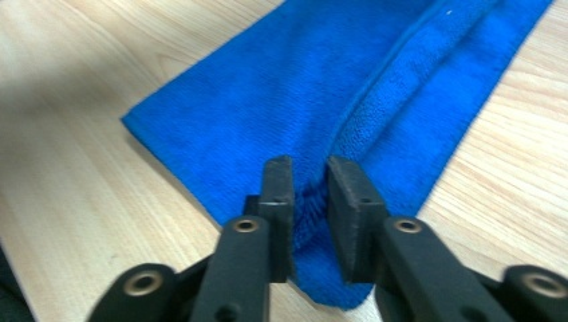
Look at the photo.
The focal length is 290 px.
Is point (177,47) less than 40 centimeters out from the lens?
yep

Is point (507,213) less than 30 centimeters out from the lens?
yep

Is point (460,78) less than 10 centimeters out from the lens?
nope

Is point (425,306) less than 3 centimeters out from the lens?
nope

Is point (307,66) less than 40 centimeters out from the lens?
yep

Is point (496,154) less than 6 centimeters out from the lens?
nope

